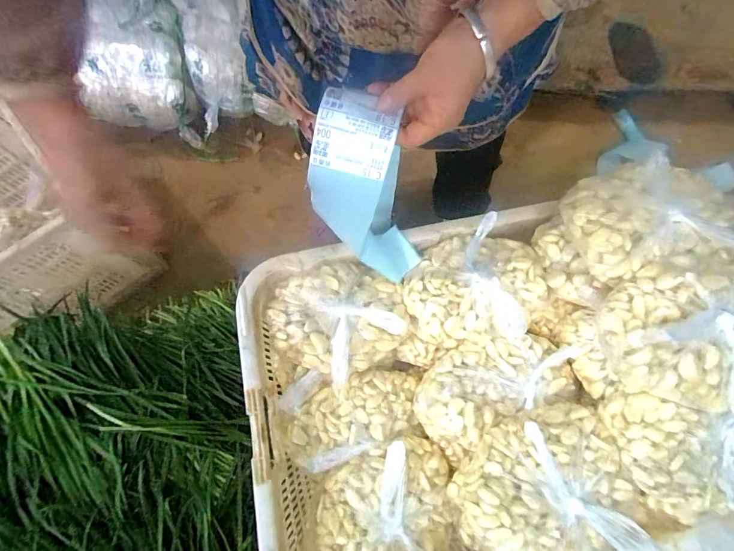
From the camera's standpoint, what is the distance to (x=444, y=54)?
0.927 ft

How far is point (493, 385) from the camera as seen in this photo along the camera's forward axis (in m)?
0.492

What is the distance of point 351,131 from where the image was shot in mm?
318

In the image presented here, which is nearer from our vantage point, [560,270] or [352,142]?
[352,142]

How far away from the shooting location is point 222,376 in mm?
730

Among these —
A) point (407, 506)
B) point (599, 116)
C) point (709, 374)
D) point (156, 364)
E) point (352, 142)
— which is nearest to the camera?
point (352, 142)

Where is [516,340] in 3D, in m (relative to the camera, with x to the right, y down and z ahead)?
(0.215, 0.094, 0.522)

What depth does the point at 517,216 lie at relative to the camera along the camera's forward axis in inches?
21.80

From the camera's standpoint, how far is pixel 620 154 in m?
0.978

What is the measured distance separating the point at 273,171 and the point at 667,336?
88.0 centimetres

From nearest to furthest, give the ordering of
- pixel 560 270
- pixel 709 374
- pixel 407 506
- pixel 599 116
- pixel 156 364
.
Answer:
pixel 709 374 < pixel 407 506 < pixel 560 270 < pixel 156 364 < pixel 599 116

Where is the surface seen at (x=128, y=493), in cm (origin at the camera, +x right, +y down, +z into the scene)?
(-35.2, 32.1, 53.7)

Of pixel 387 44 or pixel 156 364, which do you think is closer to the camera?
pixel 387 44

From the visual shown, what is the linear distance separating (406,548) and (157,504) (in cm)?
38.2

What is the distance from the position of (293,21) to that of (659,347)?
21.73 inches

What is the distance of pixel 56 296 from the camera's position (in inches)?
27.99

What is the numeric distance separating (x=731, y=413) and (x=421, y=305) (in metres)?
0.363

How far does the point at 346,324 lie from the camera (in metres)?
0.524

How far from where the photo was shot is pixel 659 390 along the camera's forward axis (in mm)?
416

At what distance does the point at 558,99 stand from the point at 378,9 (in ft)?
2.892

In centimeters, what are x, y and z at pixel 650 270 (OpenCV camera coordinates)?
(34.0, -0.6, 43.6)

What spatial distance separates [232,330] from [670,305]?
743mm

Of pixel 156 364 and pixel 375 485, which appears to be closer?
pixel 375 485
